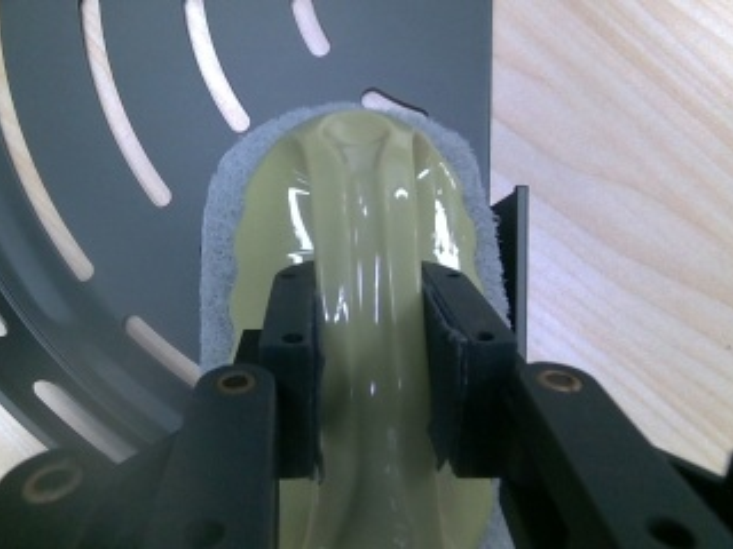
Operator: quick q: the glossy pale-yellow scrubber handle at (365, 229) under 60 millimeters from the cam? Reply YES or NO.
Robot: NO.
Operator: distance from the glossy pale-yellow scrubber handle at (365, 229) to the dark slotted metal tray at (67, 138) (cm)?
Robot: 14.7 centimeters.
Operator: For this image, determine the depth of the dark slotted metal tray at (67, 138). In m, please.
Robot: 0.178 meters.
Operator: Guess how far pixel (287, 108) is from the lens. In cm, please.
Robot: 18.2 centimeters.
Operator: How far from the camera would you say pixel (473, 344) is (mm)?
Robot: 76 millimeters.
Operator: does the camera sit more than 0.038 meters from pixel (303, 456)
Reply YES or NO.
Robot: YES.
